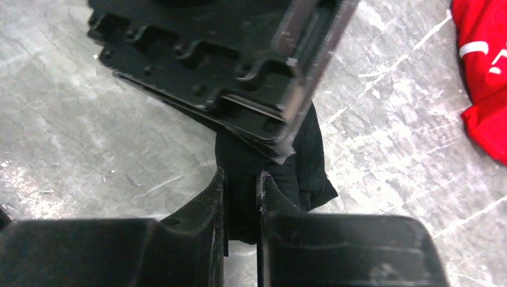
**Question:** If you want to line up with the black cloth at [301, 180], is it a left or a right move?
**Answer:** right

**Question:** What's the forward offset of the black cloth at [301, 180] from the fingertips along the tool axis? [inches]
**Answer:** 0.5

